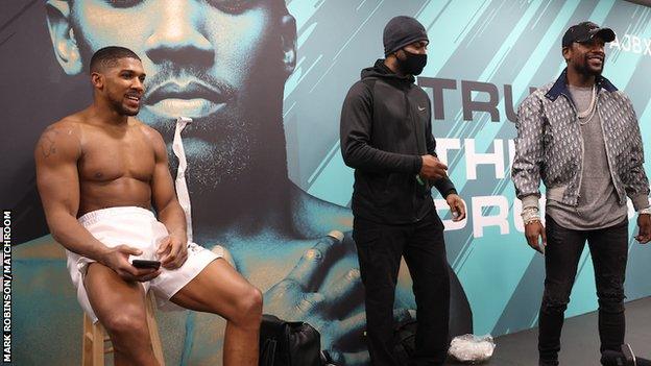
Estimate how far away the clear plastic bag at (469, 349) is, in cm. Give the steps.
Edge pixels: (448, 348), (495, 349)
Actual size ≈ 23.8 cm
Size in pixels = sqrt((495 - 448)^2 + (349 - 348)^2) = 47 px
Focal length ≈ 570 px
Distance = focal length * actual size / size in pixels = 570 * 23.8 / 47 = 288.6 cm
